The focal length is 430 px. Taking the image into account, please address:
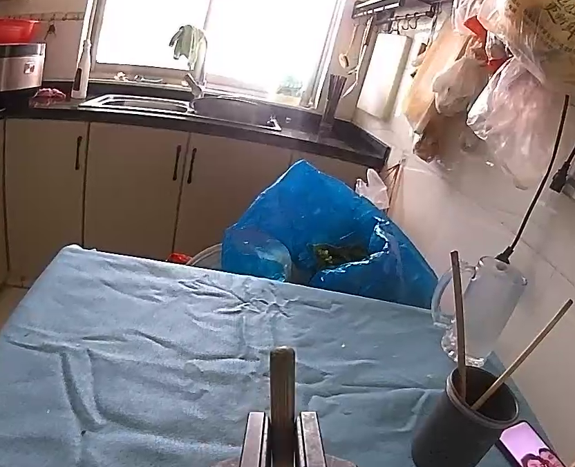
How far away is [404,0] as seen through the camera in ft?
4.200

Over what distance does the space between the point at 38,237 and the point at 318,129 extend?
127.4cm

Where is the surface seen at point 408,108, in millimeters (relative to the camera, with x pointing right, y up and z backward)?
(356, 383, -1203)

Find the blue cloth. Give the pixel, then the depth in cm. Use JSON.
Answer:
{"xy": [148, 377], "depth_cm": 40.5}

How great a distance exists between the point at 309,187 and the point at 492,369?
1.664ft

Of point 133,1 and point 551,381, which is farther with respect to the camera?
point 133,1

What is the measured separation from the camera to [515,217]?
803mm

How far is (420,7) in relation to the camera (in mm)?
1324

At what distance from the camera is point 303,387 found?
45.3 cm

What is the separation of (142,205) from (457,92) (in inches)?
44.76

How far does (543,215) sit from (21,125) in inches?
64.32

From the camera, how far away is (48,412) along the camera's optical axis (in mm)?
323

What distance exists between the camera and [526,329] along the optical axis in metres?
0.705

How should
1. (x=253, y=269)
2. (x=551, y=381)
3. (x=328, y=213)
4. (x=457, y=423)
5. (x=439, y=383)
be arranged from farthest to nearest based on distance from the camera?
(x=328, y=213) → (x=253, y=269) → (x=551, y=381) → (x=439, y=383) → (x=457, y=423)

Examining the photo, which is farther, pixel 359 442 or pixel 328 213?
pixel 328 213

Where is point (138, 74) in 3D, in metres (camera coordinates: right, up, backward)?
(-0.722, 0.816, -1.930)

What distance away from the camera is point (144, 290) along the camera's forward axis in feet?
1.798

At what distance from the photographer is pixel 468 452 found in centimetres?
34.2
